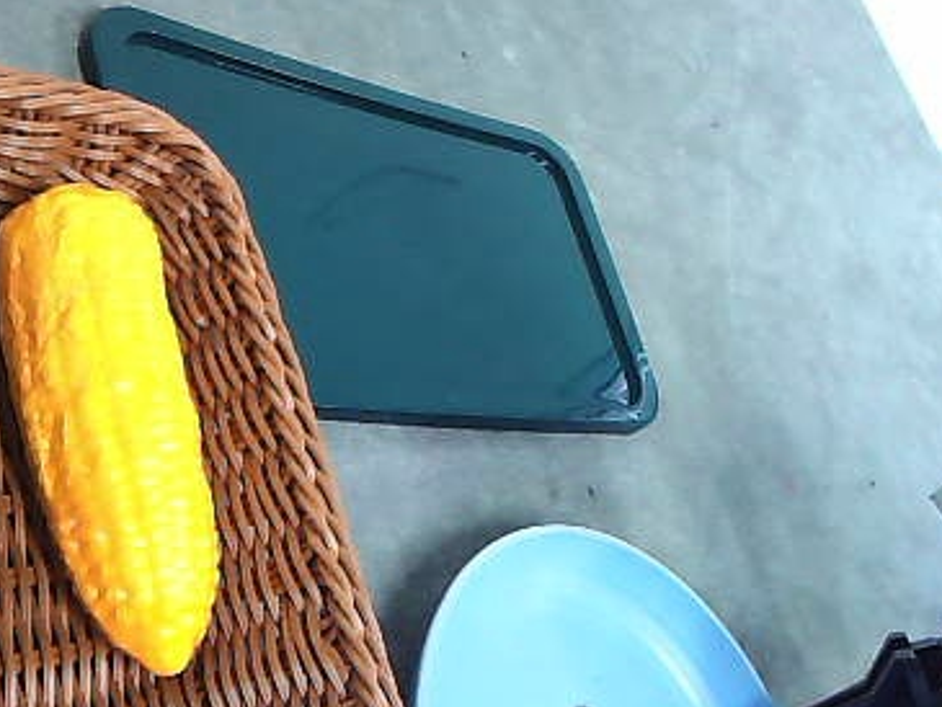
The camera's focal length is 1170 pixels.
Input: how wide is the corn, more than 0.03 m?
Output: Yes.
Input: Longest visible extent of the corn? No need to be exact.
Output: That's around 0.14 m.
